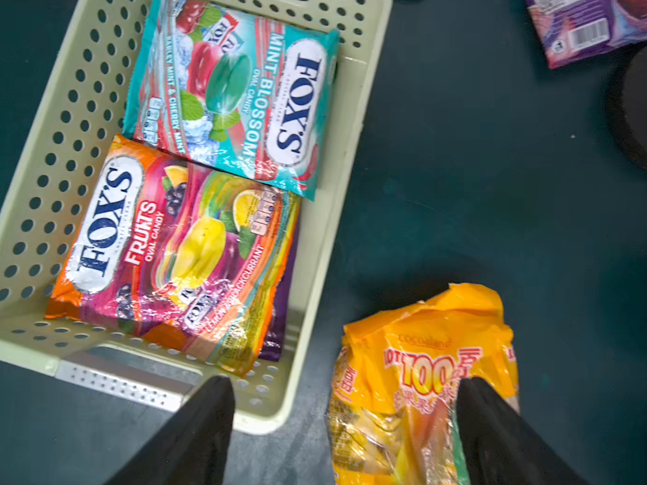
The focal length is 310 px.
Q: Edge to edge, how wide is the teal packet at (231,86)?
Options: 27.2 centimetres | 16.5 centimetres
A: 16.5 centimetres
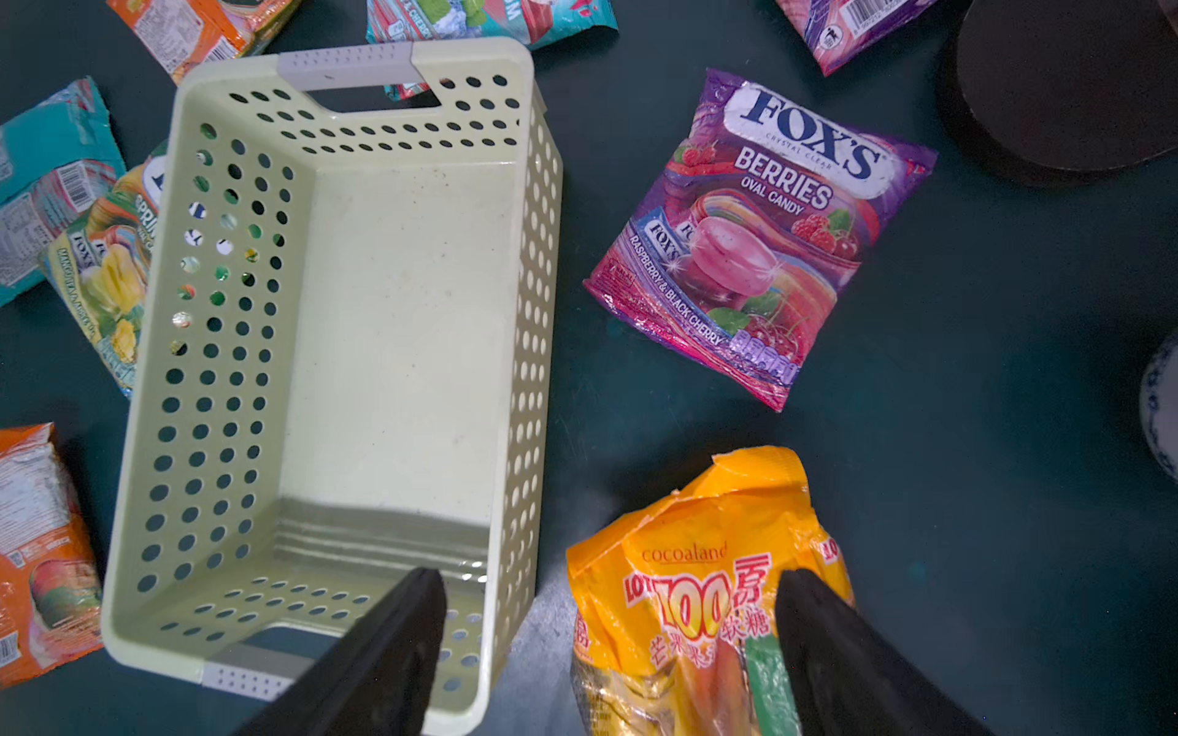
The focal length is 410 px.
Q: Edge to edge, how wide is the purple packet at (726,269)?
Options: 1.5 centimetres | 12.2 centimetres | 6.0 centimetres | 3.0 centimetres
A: 12.2 centimetres
